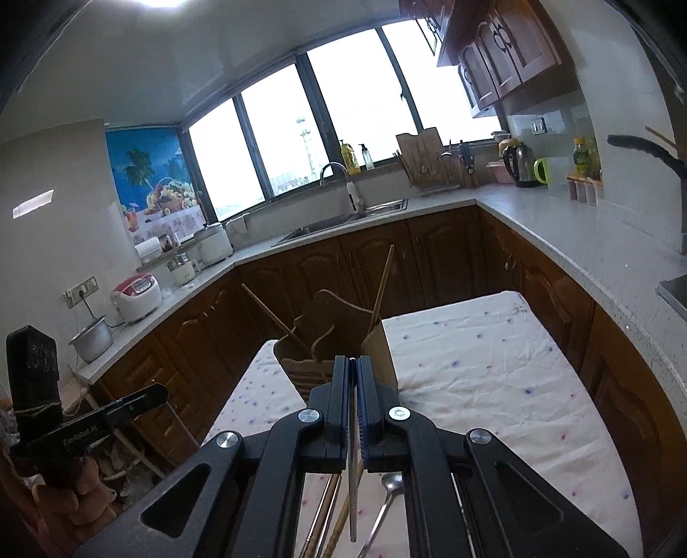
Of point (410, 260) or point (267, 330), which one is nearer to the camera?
point (410, 260)

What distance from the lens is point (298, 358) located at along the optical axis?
15.30 inches

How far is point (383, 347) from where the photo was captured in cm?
34.7

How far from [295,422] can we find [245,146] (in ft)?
7.891

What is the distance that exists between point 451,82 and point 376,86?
0.561 meters

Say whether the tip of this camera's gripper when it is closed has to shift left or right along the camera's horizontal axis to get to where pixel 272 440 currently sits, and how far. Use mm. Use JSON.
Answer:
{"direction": "left", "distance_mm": 22}

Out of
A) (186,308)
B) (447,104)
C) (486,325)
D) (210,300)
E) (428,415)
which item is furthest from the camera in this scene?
(447,104)

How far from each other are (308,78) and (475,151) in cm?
137.7

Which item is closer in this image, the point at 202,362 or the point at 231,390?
the point at 202,362

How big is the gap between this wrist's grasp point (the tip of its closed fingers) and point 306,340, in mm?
291

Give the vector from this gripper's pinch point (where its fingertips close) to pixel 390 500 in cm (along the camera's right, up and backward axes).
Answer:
(4.7, -20.1, -10.6)

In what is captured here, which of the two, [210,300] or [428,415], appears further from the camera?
[210,300]

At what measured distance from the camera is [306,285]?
151.3 centimetres

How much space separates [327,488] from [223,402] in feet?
4.105

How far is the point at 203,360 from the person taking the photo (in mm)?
1201

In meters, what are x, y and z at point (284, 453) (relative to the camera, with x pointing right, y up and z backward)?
(-0.017, -0.041, -0.058)

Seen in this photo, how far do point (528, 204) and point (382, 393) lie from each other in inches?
38.69

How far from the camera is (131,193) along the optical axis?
138.9 centimetres

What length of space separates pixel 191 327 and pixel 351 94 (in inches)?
74.81

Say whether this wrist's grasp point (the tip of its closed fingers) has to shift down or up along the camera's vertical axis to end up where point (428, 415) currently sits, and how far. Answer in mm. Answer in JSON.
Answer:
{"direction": "down", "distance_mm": 134}

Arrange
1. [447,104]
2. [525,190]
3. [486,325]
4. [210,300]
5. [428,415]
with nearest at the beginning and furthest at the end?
1. [428,415]
2. [486,325]
3. [525,190]
4. [210,300]
5. [447,104]

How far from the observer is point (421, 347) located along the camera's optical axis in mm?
471

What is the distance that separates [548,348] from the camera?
1.112 ft

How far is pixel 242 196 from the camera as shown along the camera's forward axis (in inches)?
83.04

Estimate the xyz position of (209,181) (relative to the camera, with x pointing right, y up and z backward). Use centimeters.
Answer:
(-132.3, 107.2, -209.9)

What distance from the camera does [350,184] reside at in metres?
1.596

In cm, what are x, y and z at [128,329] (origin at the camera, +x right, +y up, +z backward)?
(-111.0, -17.6, -98.4)
